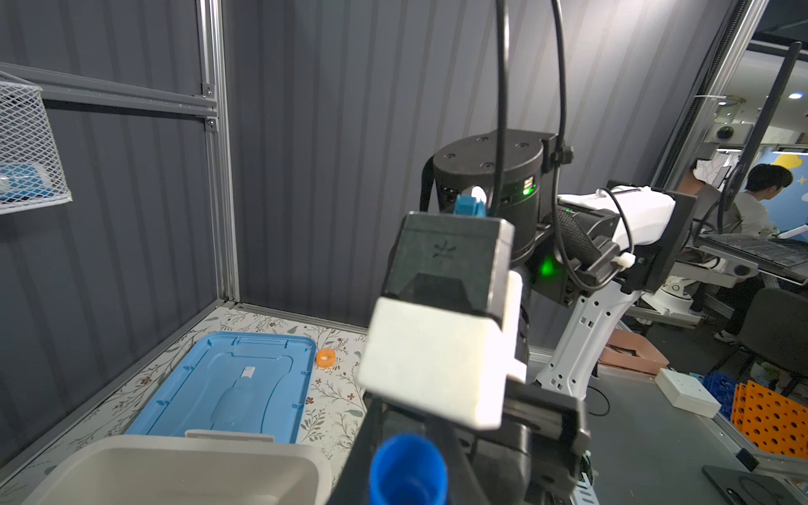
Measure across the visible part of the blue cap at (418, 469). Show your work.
Real size: about 1.5 cm
Edge pixels: (370, 469), (446, 469)
Size in pixels = 446 - 370 = 76 px
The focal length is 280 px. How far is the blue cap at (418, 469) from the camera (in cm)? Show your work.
Depth = focal length * real size / size in pixels = 280 * 1.5 / 76 = 5.5 cm
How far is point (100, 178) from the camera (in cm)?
44.9
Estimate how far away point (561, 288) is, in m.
0.202
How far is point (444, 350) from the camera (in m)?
0.060
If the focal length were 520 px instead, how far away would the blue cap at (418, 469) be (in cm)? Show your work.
Depth = focal length * real size / size in pixels = 520 * 1.5 / 76 = 10.3 cm
